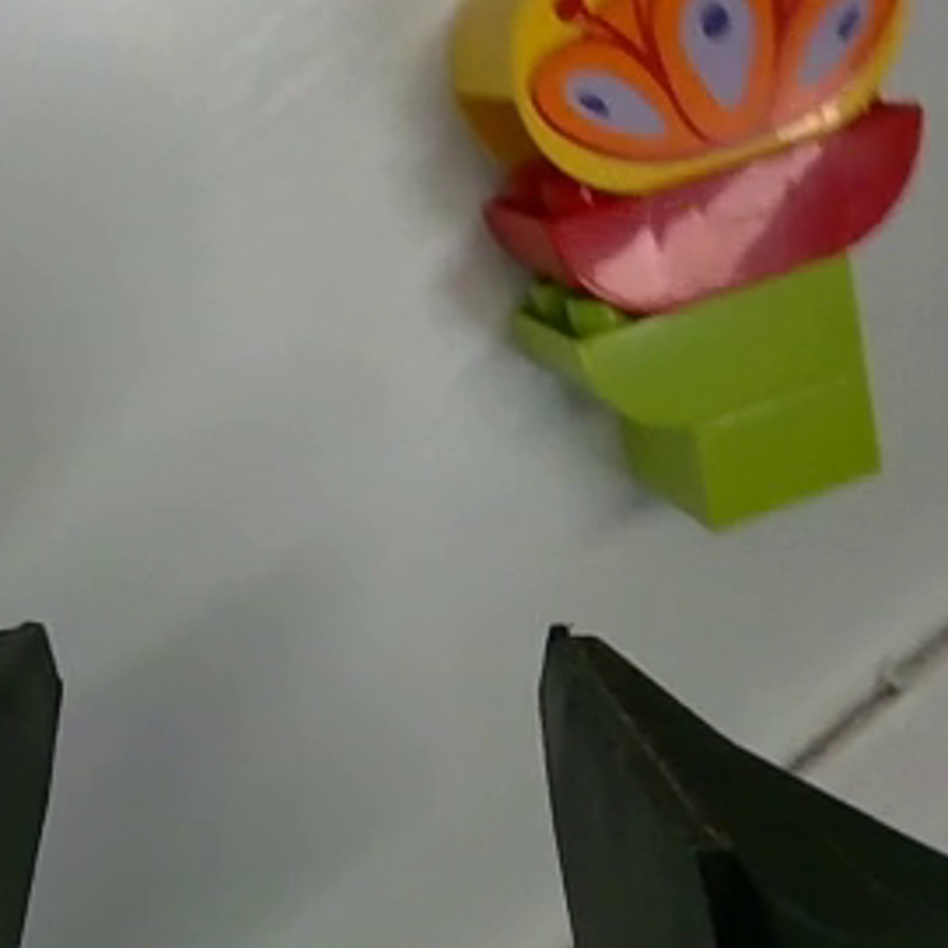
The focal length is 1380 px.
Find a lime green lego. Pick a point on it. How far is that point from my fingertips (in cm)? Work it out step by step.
Where the fingertips would meet: pixel (294, 655), depth ≈ 14.9 cm
Lime green lego: pixel (743, 393), depth ≈ 21.8 cm
Forward = object depth − fingertip depth = 21.8 − 14.9 = 6.9 cm
Right of the fingertips ≈ 6.8 cm
Down from the fingertips ≈ -3.3 cm
Straight-line distance = √(forward² + right² + down²) = √(6.9² + 6.8² + (-3.3)²) = 10.2 cm
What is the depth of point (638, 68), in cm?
19.8
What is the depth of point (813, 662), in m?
0.272
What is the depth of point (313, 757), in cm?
25.3
